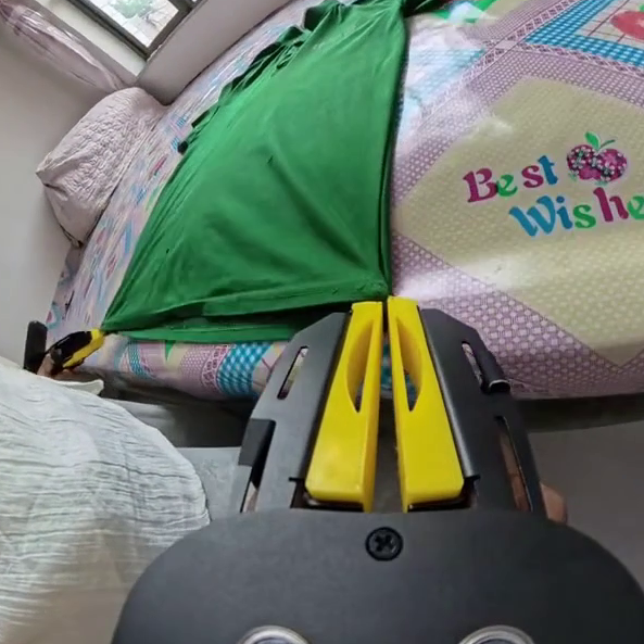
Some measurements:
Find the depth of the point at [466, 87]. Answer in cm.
approx. 18.2 centimetres
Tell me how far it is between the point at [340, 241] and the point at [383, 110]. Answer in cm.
approx. 13.6 centimetres
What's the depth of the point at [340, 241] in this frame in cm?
approx. 20.9 centimetres
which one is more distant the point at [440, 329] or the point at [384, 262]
the point at [384, 262]
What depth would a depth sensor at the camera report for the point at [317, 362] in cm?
approx. 9.3 centimetres
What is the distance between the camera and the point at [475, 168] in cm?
approx. 16.3 centimetres
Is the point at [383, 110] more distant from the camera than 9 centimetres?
yes
